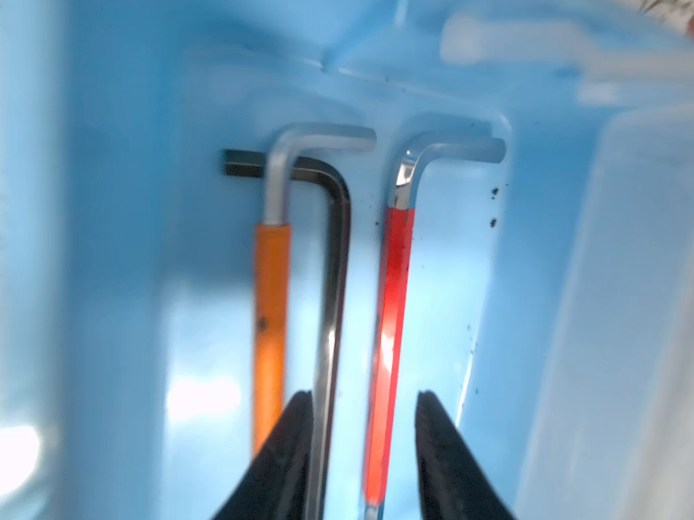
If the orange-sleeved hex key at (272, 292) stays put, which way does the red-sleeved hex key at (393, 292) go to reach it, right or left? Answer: left
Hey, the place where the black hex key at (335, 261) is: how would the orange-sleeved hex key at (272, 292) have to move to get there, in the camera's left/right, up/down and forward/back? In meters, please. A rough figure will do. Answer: right by 0.02 / up by 0.01 / forward by 0.02
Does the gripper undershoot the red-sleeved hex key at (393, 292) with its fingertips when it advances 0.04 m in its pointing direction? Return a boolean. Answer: True
